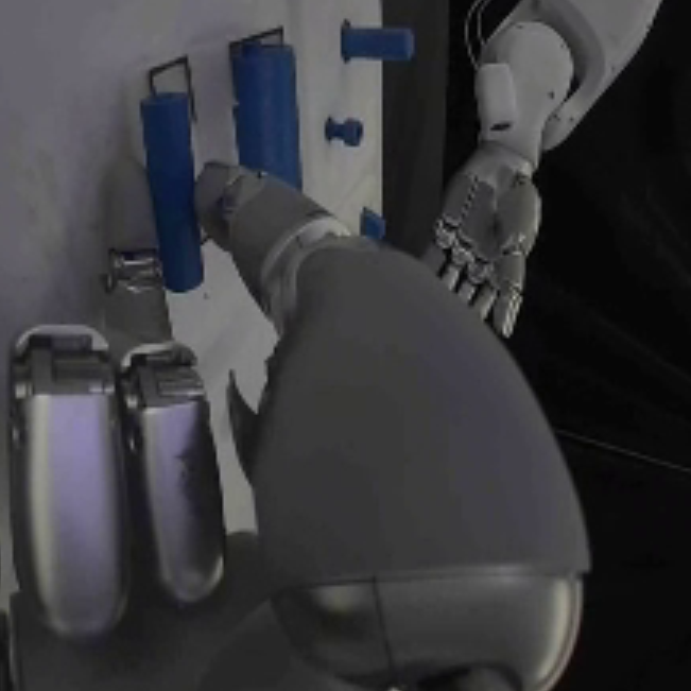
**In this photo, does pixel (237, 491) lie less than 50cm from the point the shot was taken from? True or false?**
true

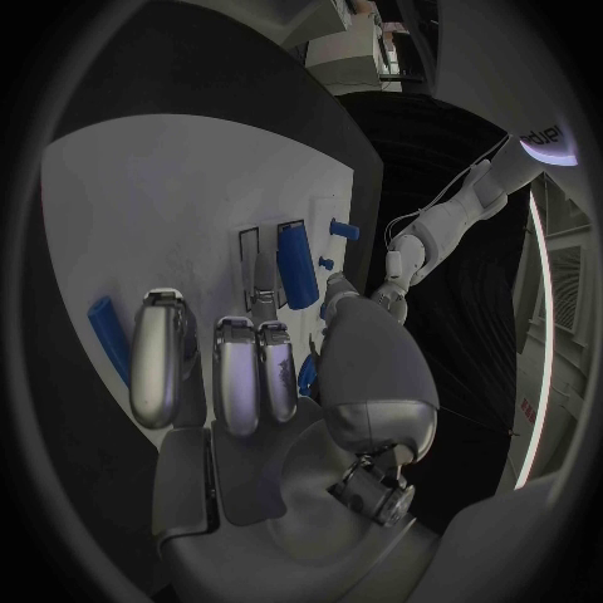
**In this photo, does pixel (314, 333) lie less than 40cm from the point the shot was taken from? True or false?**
true

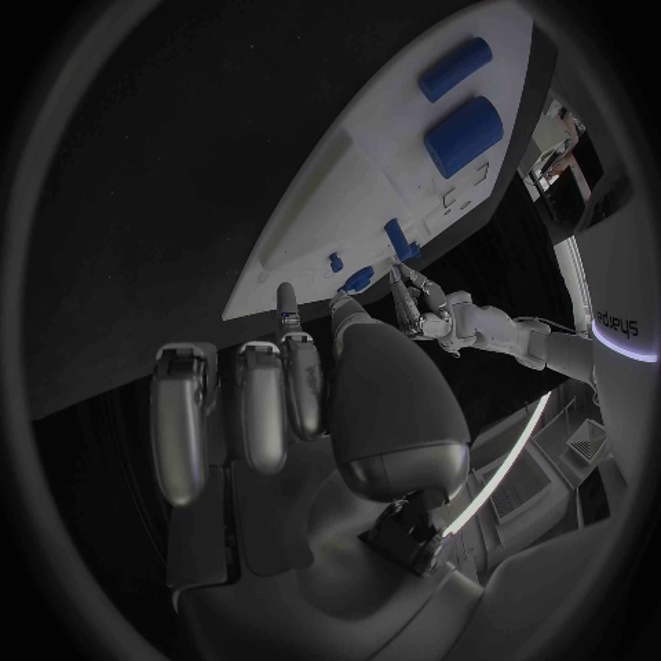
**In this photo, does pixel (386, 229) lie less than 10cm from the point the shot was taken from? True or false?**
false

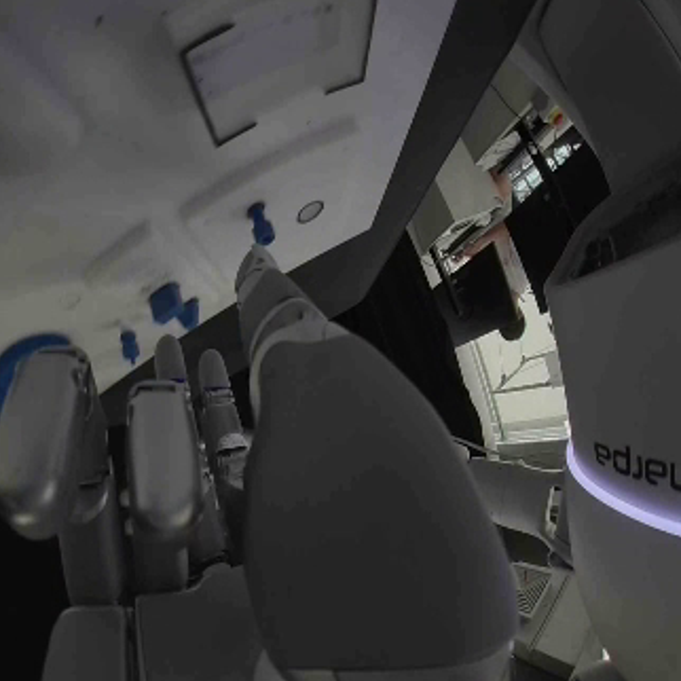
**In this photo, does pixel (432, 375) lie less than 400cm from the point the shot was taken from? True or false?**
true

